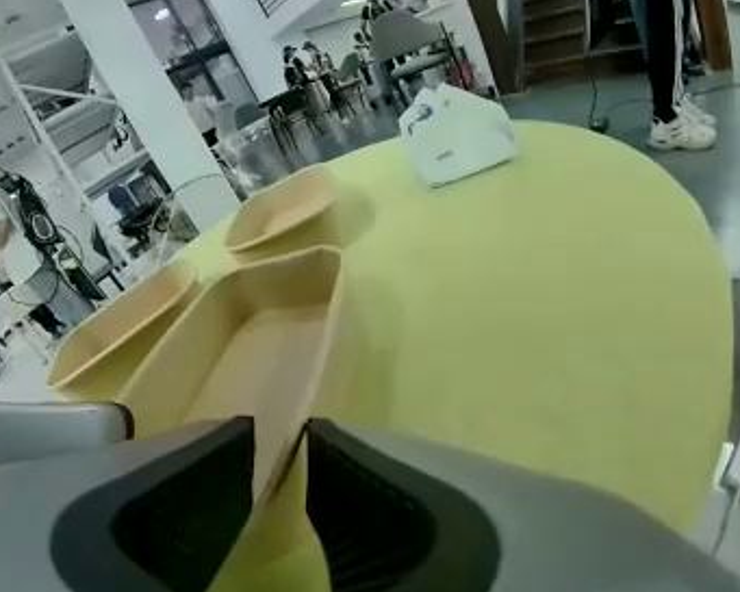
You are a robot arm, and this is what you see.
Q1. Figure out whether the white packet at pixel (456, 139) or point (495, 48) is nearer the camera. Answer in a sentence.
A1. For point (495, 48) versus the white packet at pixel (456, 139), closer to the camera is the white packet at pixel (456, 139).

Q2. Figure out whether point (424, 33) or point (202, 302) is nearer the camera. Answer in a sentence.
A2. For point (202, 302) versus point (424, 33), closer to the camera is point (202, 302).

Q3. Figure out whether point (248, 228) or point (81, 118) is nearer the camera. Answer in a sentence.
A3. For point (81, 118) versus point (248, 228), closer to the camera is point (248, 228).

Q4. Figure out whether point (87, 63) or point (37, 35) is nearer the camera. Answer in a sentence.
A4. For point (37, 35) versus point (87, 63), closer to the camera is point (37, 35).

